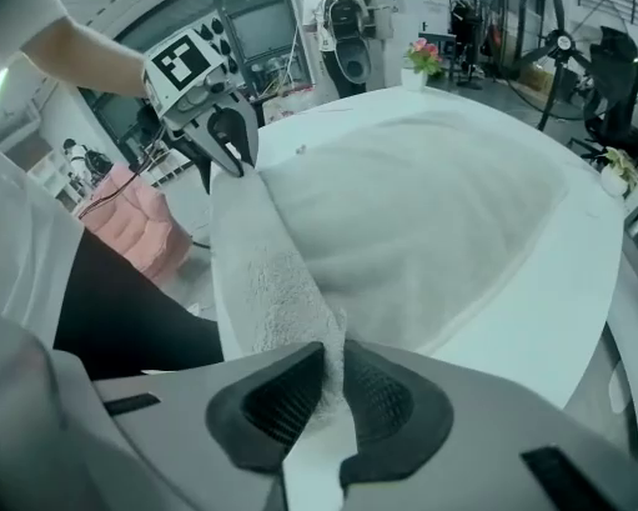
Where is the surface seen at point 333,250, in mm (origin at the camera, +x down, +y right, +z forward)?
(-5, 14, 177)

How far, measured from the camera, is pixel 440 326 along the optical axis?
0.389ft

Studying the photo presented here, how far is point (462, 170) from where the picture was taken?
0.652 ft

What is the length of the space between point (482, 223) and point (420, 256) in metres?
0.09

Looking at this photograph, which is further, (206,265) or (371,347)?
(206,265)

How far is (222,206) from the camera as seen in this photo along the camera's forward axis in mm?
224

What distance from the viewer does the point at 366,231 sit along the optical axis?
0.18m

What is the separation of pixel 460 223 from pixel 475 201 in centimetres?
4.5

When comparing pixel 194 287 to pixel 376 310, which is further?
pixel 194 287

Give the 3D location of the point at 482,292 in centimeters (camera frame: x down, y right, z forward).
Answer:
(3.2, 13.2, 12.1)

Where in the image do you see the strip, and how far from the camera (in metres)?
[266,265], 0.153 metres

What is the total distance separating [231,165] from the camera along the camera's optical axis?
237mm

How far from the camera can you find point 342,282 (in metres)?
0.16

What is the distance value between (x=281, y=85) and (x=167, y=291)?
2908mm

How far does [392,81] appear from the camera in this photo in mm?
1875

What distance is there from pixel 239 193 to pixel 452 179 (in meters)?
0.27

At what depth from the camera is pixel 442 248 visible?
0.494 feet

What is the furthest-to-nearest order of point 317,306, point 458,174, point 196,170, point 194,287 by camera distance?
point 196,170 > point 194,287 > point 458,174 > point 317,306
